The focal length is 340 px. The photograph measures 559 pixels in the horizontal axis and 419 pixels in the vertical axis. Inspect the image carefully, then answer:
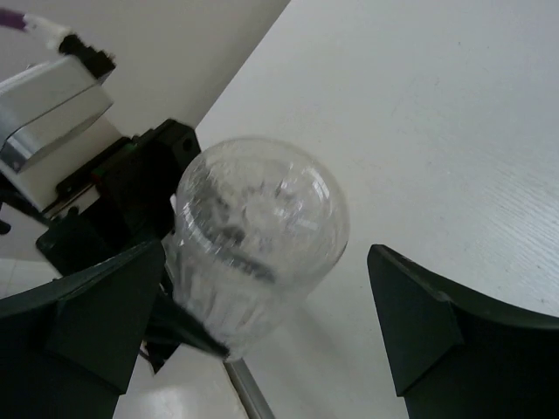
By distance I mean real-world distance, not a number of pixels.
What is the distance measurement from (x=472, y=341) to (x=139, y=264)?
108 millimetres

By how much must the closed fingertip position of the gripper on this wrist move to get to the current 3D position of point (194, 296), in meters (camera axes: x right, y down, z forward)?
(-0.043, 0.031, 0.049)

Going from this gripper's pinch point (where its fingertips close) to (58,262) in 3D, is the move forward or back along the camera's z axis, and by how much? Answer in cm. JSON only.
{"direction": "forward", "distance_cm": 2.9}

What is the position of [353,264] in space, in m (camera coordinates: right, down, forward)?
(0.090, 0.062, 0.421)

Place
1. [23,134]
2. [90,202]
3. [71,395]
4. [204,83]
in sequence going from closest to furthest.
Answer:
1. [71,395]
2. [23,134]
3. [90,202]
4. [204,83]

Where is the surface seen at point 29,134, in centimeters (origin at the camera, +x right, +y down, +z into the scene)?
(-11.0, -3.5, 14.9)

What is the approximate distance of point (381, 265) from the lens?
13.4cm

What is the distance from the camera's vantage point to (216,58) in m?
0.700

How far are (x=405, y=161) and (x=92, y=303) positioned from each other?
40.2cm

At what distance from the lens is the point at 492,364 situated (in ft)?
0.212

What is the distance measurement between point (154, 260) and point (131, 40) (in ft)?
2.003

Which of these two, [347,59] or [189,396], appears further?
[347,59]

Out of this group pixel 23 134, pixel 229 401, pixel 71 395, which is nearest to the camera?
pixel 71 395

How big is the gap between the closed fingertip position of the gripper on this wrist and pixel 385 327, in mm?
57

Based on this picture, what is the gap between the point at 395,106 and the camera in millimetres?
462

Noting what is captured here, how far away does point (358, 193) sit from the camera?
0.451 m

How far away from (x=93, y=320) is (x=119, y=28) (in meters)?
0.646

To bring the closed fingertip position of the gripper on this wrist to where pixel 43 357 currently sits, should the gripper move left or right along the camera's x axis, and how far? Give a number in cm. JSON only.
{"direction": "left", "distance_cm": 4.7}

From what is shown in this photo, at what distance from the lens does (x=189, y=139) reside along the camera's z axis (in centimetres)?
23.2

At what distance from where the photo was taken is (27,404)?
74 millimetres

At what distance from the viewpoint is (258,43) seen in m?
0.724

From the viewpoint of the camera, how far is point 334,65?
0.557 meters

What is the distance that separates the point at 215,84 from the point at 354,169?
16.60 inches

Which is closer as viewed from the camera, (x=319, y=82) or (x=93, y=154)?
(x=93, y=154)

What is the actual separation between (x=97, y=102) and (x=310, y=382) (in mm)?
369

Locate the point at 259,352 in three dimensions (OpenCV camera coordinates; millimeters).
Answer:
(-27, 184, 457)
